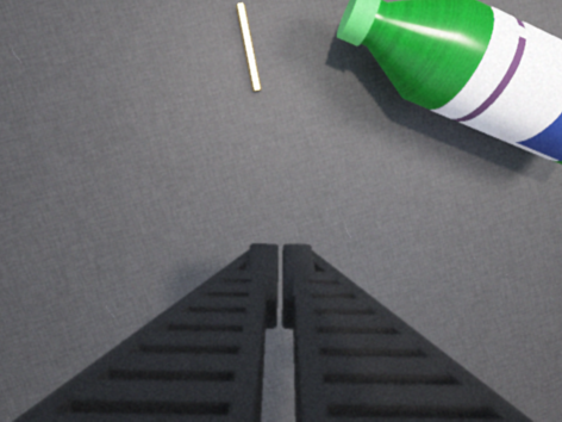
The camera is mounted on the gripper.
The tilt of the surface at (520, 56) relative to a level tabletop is 2 deg.
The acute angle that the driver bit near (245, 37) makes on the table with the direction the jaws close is 78 deg.
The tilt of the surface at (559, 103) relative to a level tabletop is 22 deg.
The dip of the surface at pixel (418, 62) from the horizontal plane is 51 deg.
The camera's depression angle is 79 deg.
